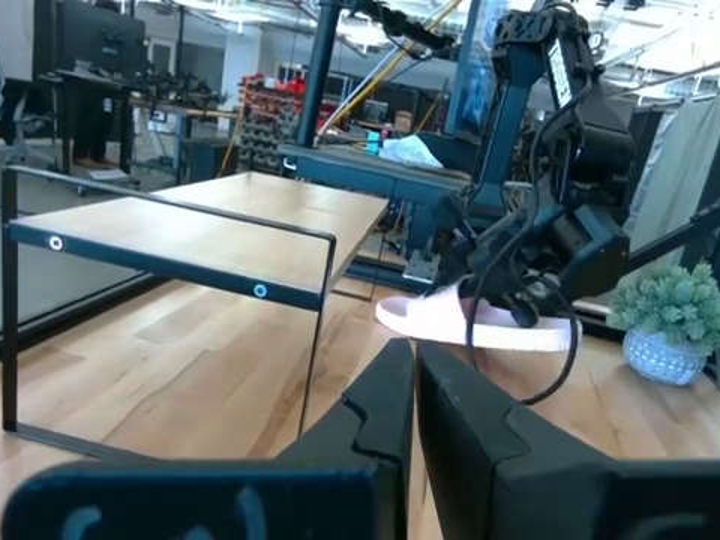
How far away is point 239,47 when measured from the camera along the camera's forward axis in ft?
11.181

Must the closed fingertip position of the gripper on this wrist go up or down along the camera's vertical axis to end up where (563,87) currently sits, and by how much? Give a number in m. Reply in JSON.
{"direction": "up", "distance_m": 0.201}

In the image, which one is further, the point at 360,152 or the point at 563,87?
the point at 360,152

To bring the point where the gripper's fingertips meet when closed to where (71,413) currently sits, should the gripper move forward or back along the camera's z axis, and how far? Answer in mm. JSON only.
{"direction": "forward", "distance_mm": 271}

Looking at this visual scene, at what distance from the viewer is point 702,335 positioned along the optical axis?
56.9cm

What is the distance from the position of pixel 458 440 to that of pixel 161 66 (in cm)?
400.8

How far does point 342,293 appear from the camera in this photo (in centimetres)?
69.6

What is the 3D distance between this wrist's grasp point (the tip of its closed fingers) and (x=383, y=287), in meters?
0.654

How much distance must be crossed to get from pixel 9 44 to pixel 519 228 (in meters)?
4.182

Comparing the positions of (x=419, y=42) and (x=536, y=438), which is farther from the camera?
(x=419, y=42)

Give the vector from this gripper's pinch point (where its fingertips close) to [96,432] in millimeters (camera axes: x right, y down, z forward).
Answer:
(-210, 102, 257)

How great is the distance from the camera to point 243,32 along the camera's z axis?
3371 millimetres

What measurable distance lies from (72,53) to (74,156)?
0.715 metres

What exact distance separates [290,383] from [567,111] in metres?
0.362

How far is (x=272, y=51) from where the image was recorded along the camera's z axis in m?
3.386

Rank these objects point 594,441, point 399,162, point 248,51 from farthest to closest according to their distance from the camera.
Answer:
point 248,51
point 399,162
point 594,441

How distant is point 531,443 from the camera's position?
0.198 feet

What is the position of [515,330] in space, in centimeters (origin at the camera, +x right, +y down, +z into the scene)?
(15.0, 5.9, 46.5)

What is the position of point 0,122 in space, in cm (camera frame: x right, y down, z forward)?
(-262.6, -108.1, 357.9)

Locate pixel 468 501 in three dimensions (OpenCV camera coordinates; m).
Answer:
(0.015, 0.033, 0.067)

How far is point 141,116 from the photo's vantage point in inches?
139.45

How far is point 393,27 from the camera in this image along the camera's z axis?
4.089 ft

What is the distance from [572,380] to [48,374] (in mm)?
550

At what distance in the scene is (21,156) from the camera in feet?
12.080

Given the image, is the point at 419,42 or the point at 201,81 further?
the point at 201,81

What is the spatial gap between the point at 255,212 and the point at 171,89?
355.5 centimetres

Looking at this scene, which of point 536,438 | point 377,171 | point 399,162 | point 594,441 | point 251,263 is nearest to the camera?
point 536,438
